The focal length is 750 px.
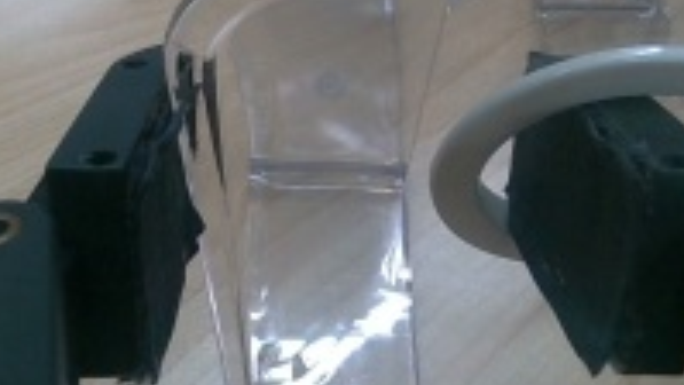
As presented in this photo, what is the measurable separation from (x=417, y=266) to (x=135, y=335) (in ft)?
0.448

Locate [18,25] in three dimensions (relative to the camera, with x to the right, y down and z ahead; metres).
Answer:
(-0.119, -0.061, 0.263)

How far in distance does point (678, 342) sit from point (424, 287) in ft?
0.414

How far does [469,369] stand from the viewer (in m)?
0.199

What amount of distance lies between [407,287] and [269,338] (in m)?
0.040

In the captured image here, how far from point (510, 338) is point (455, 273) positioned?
0.075ft

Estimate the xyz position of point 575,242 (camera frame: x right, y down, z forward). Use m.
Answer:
(0.029, 0.006, 0.095)

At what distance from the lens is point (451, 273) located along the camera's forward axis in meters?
0.215

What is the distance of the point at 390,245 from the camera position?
21.9cm

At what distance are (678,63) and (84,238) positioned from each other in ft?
0.234

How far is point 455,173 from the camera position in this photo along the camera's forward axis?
4.10 inches

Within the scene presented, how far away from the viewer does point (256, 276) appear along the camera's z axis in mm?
211

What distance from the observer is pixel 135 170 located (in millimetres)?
81

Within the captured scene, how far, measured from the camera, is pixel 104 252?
0.264 ft

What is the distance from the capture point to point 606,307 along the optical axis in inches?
3.48

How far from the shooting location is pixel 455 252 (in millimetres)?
218

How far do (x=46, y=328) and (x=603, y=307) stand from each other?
0.061m

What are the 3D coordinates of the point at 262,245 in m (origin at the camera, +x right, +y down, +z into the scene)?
(-0.023, 0.015, 0.218)
